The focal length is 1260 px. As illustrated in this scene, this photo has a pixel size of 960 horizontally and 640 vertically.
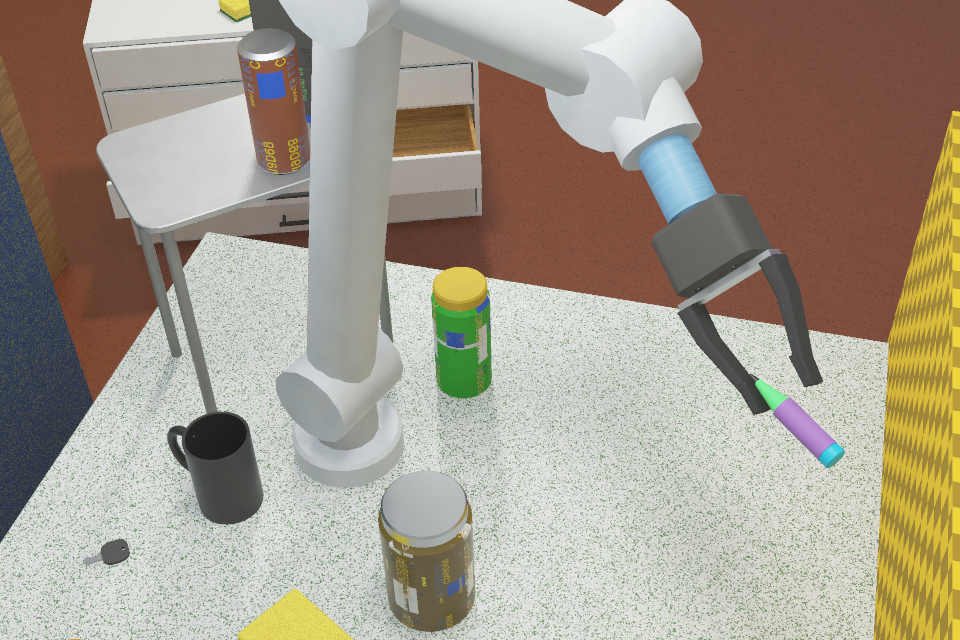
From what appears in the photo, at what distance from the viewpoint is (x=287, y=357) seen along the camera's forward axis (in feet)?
4.813

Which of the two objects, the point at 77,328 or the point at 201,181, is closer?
the point at 201,181

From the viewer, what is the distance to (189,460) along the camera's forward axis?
123.8cm

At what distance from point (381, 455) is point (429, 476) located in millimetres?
177

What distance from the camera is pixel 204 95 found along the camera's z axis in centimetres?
266.4

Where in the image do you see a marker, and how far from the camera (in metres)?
[801, 425], 0.917 metres

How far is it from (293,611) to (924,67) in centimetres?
278.2

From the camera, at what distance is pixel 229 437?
4.252ft

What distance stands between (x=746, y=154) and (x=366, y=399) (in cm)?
208.8

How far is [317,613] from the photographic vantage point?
118.2 cm

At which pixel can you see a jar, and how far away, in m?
[462,332], 1.335 m

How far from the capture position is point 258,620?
1178mm

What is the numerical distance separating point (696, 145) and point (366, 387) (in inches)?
81.99

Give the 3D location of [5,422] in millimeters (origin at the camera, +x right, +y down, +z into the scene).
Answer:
(-660, 143, 1752)

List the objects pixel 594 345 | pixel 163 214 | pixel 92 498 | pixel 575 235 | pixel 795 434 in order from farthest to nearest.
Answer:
pixel 575 235 > pixel 594 345 > pixel 92 498 > pixel 163 214 > pixel 795 434

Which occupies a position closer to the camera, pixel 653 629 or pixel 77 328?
pixel 653 629

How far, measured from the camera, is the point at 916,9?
362.5 cm

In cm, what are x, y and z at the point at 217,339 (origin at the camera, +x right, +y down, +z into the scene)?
(-31.1, 2.3, 149.2)

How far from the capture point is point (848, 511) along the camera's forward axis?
4.224ft
